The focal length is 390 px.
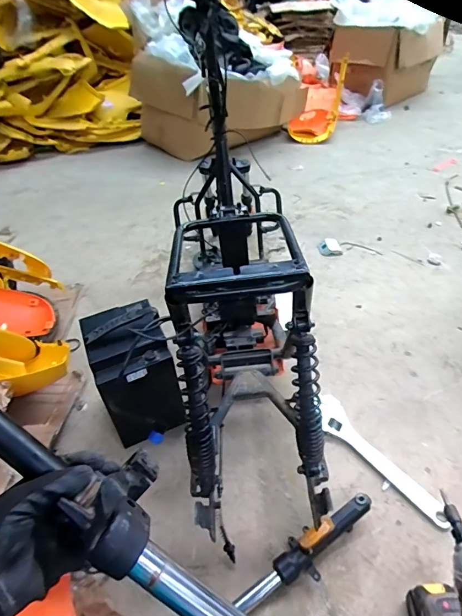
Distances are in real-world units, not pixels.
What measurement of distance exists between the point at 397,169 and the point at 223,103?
1.291 metres

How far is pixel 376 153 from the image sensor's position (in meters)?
2.115

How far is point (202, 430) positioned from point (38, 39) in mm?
2579

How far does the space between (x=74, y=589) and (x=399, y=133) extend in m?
2.516

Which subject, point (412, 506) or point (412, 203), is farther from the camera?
point (412, 203)

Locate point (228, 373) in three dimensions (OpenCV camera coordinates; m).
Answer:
(-0.004, 0.145, 0.869)

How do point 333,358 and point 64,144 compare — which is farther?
point 64,144

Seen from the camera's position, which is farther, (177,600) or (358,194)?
(358,194)

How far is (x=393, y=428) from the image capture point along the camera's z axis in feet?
2.953

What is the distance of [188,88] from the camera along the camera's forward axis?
6.081 ft

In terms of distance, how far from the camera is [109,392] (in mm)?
743

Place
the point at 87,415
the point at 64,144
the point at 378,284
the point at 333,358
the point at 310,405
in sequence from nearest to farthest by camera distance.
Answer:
the point at 310,405, the point at 87,415, the point at 333,358, the point at 378,284, the point at 64,144

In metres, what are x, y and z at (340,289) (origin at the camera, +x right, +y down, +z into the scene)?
(0.370, -0.063, 1.308)

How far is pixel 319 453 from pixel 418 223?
4.002 ft

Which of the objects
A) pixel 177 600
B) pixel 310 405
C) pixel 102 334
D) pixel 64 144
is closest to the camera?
pixel 177 600

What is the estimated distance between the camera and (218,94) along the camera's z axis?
1.014m

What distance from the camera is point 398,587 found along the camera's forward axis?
675 mm

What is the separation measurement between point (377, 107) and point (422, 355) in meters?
2.035

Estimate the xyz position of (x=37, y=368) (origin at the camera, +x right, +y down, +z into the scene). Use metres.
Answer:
(-0.439, 0.136, 0.897)

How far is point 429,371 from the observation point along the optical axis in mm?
1004

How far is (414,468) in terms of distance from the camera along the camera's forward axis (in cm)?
83.3

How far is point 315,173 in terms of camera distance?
194.1 centimetres

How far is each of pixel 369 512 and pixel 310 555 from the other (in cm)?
15.9
